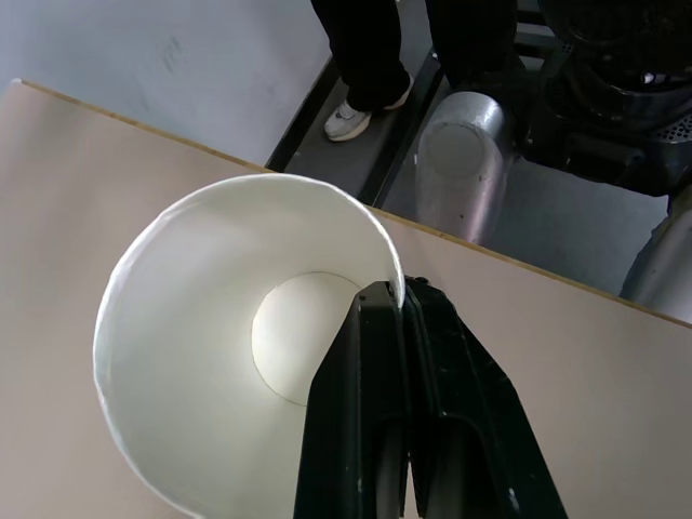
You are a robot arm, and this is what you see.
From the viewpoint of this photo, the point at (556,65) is 326mm away.
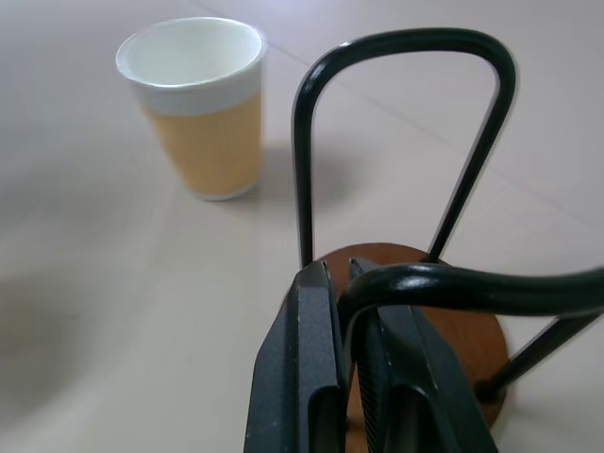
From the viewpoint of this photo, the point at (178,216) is 235mm away.
